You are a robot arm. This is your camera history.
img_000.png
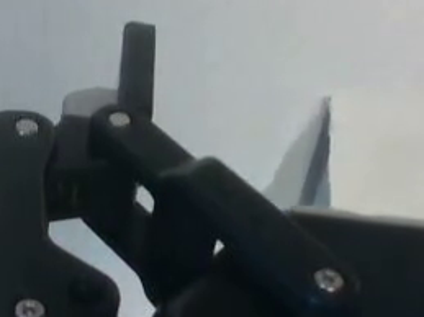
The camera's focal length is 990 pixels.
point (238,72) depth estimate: 537 millimetres
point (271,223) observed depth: 148 millimetres
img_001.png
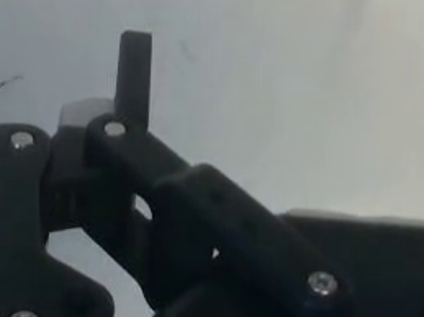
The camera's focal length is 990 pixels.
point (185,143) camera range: 443 millimetres
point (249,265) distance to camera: 142 millimetres
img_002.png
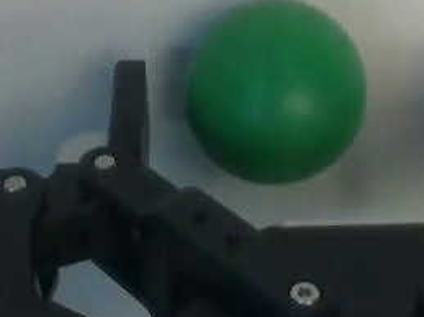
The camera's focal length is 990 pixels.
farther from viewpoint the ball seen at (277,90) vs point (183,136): Point (183,136)
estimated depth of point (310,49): 222 millimetres
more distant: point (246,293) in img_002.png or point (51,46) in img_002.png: Point (51,46) in img_002.png
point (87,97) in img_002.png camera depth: 262 millimetres
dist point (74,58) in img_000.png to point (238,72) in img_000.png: 88 millimetres
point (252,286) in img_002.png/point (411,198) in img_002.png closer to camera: Point (252,286) in img_002.png
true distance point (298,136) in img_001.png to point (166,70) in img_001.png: 66 millimetres
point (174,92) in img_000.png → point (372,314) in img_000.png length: 416 millimetres
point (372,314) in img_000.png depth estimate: 137 millimetres
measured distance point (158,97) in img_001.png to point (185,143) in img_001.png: 26 millimetres
